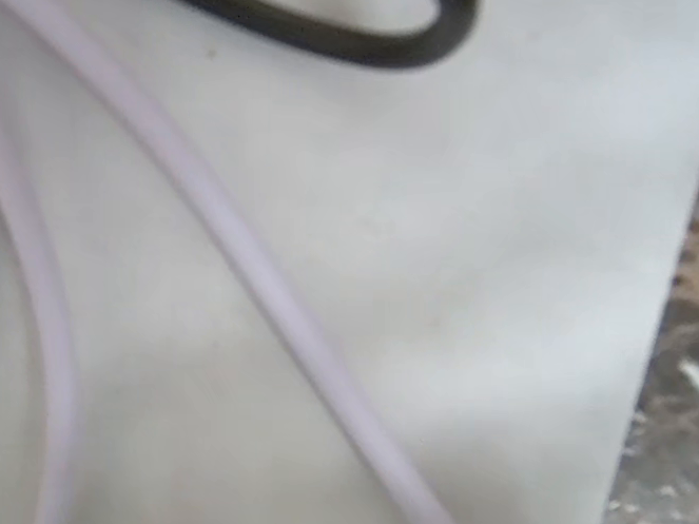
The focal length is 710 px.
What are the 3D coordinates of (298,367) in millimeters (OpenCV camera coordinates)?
(-7, 12, 85)

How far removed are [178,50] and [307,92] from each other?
0.052 ft

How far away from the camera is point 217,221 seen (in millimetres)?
82

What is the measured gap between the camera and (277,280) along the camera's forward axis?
84 millimetres

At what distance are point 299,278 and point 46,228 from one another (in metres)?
0.032

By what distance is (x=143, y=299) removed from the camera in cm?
8.3

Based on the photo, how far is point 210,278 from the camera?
85mm

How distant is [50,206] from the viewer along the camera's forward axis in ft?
0.271

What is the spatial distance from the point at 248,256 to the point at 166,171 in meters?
0.014

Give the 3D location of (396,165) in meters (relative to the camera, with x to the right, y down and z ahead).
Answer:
(0.004, -0.010, 0.087)

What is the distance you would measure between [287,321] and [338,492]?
21 mm

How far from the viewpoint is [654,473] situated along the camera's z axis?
0.348 ft

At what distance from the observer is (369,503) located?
0.288 ft

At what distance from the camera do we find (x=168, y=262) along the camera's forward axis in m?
0.084

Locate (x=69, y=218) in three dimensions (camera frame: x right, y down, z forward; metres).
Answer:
(-0.035, -0.005, 0.083)

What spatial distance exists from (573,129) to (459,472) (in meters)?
0.039

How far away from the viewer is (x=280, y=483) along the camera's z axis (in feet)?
0.281
